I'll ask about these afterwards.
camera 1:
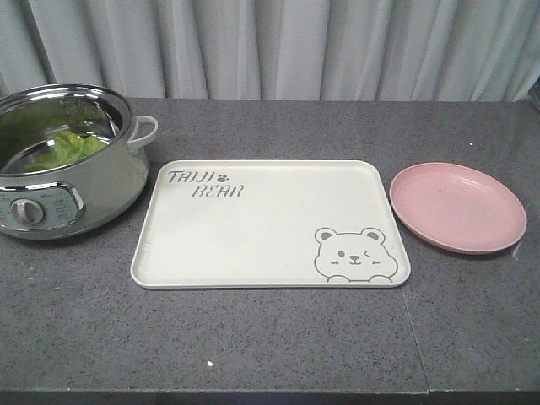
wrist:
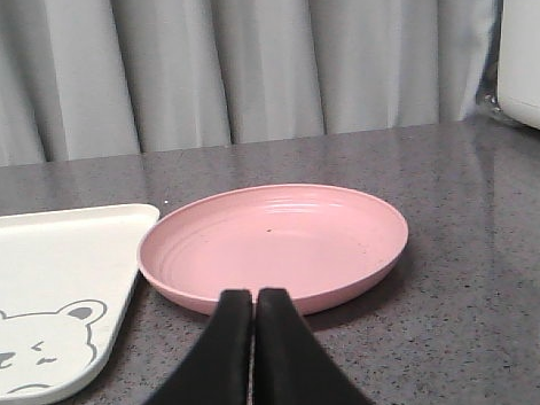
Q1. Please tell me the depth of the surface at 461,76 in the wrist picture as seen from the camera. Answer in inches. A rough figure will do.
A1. Estimated at 30 inches.

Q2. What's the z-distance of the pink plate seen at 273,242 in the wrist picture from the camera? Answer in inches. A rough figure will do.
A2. It's about 18 inches away.

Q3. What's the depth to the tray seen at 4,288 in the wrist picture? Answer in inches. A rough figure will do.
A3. Looks like 17 inches.

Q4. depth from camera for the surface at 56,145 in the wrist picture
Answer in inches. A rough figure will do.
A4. The depth is 31 inches.

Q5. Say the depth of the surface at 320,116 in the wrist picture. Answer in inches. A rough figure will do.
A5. 31 inches or so.

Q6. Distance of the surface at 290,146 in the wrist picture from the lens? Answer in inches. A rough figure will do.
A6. It's roughly 30 inches from the lens.

